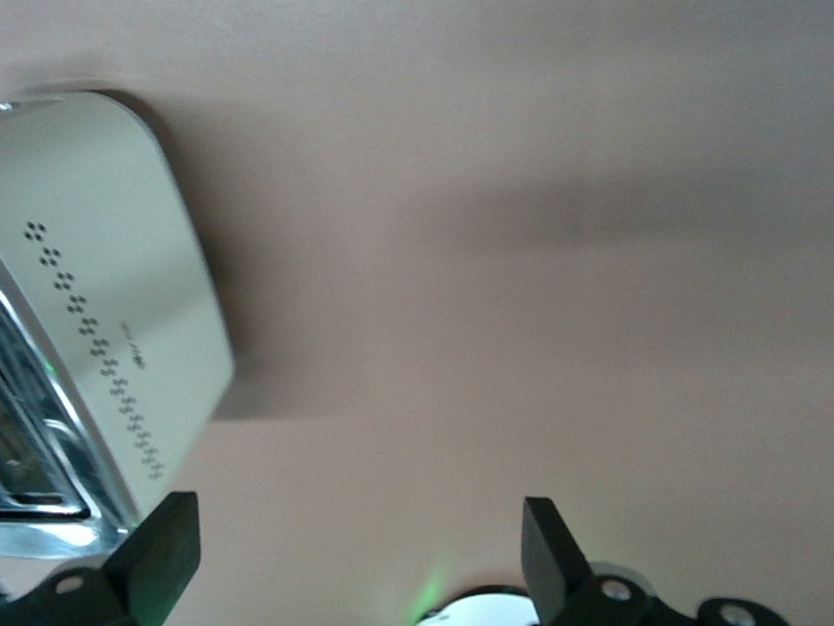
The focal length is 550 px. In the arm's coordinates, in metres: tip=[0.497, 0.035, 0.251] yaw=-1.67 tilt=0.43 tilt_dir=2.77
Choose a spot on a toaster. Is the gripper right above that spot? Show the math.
Toaster: at (87, 365)
Where the gripper would land: (424, 232)
Offset right in the image ≈ -0.160 m
Offset up in the image ≈ -0.018 m
Image right, in the arm's axes = (cos(yaw), sin(yaw)) = (cos(-1.67), sin(-1.67)) = (-0.099, -0.995)
Image up, in the arm's axes = (-sin(yaw), cos(yaw)) = (0.995, -0.099)
Move = offset right × image right + offset up × image up = -0.160 × (-0.099, -0.995) + (-0.018) × (0.995, -0.099) = (-0.002, 0.161) m
New position = tip + move = (0.497, 0.035) + (-0.002, 0.161) = (0.495, 0.196) m
Distance to move = √((-0.002)² + 0.161²) = 0.161 m
Lined up (within 0.02 m)? 0.161 ≥ 0.02, so no
